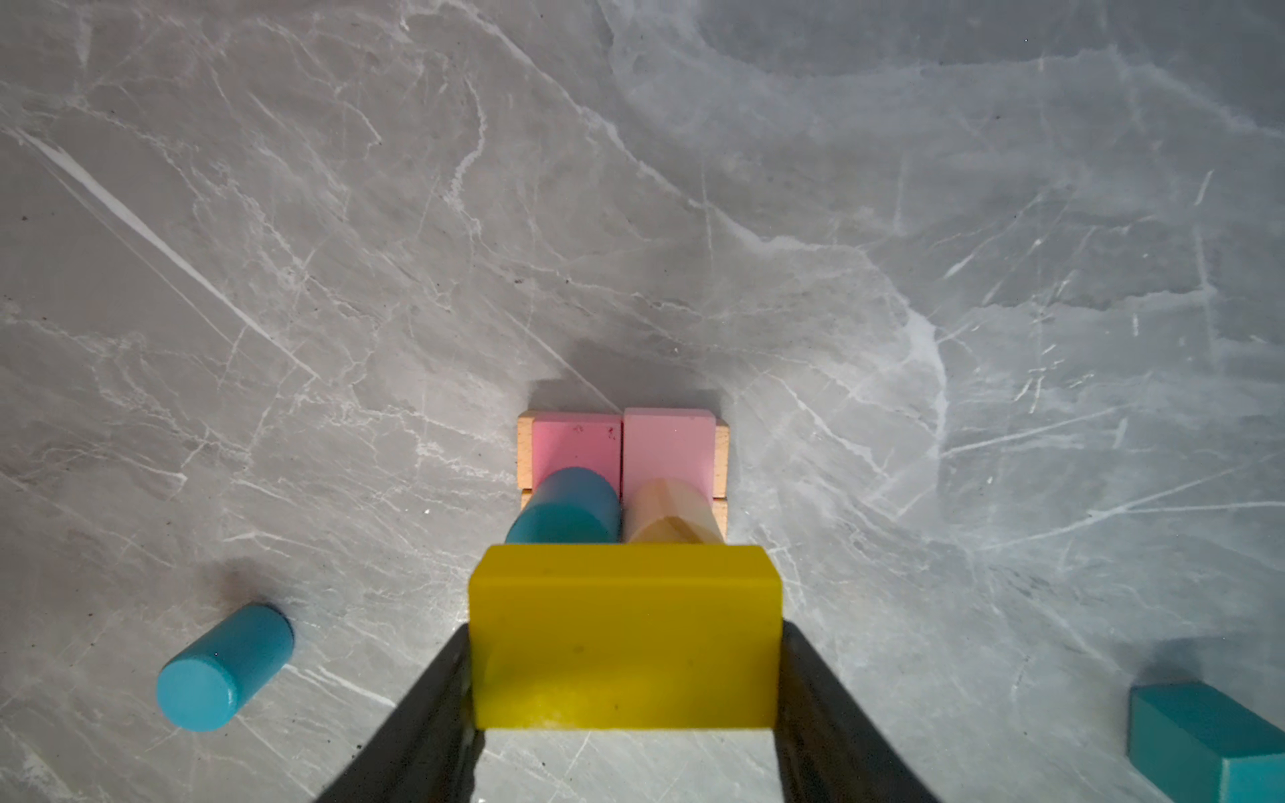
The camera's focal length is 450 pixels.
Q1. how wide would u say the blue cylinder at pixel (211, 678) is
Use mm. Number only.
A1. 27

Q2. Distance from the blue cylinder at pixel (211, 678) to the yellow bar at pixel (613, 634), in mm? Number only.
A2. 168

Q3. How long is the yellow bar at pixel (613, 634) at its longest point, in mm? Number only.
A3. 60

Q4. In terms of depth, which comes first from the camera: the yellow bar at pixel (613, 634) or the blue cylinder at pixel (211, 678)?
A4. yellow bar

